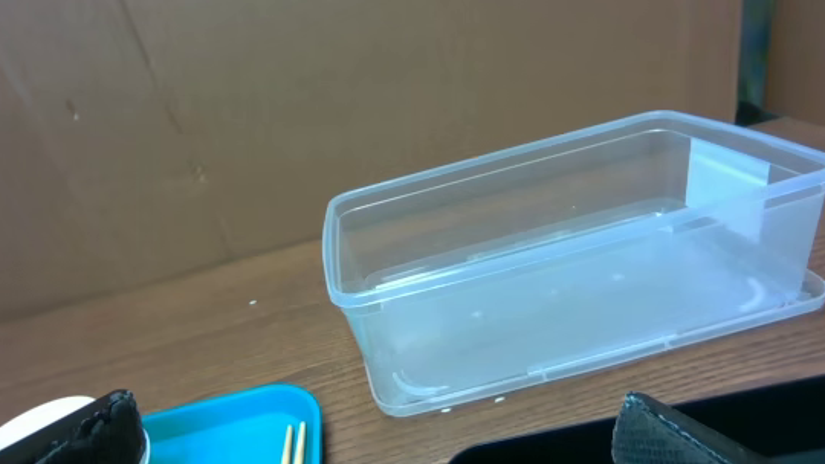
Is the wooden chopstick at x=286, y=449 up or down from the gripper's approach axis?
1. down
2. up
1
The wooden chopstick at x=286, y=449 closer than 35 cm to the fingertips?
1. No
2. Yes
2
